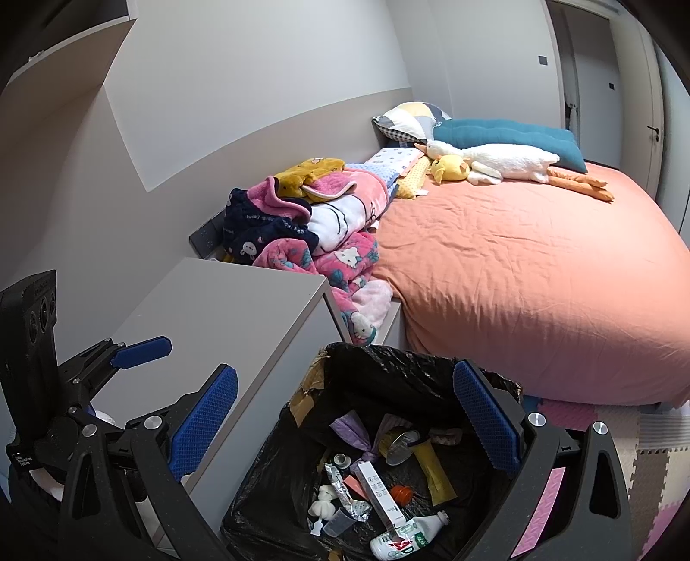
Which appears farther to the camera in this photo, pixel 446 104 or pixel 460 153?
pixel 446 104

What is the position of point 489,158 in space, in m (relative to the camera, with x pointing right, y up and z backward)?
(0.743, 0.681, -1.099)

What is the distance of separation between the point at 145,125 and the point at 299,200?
0.491 m

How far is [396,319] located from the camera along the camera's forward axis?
0.746m

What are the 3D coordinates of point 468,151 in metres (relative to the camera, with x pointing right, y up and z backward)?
(0.669, 0.755, -1.185)

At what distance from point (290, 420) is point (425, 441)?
0.840 ft

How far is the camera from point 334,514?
35.5 cm

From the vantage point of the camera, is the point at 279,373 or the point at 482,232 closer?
the point at 279,373

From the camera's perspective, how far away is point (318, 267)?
2.304 feet

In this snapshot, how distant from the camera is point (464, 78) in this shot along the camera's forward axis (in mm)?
1686

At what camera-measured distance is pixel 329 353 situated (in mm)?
424

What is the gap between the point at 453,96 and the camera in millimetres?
1865

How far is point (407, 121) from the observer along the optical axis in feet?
4.667

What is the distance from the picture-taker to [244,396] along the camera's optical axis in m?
0.287

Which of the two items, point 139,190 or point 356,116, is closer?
point 139,190

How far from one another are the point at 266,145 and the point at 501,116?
2.285 metres

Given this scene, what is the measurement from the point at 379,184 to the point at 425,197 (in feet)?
0.911

